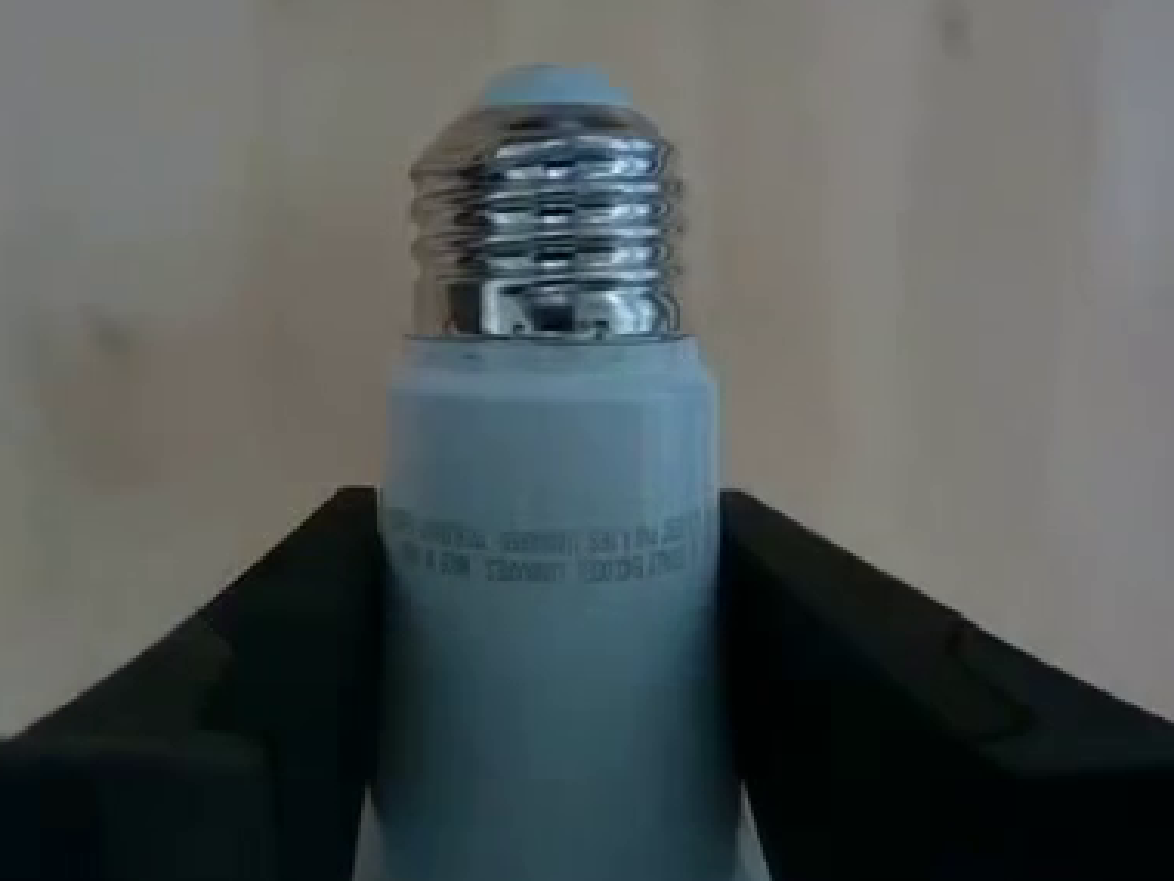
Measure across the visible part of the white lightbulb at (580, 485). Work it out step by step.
True span ≈ 3.0 cm
Edges: (384, 485), (715, 485)
Span in the image = 715 − 384 = 331 px
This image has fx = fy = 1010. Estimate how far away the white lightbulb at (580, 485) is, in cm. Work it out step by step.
Distance from the camera = focal length × true span ÷ span in the image = 1010 × 3.0 ÷ 331 = 9.2 cm
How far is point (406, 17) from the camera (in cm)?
19.8
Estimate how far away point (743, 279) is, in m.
0.215
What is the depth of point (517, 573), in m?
0.085
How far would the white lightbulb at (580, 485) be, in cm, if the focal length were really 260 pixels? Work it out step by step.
Distance from the camera = focal length × true span ÷ span in the image = 260 × 3.0 ÷ 331 = 2.4 cm
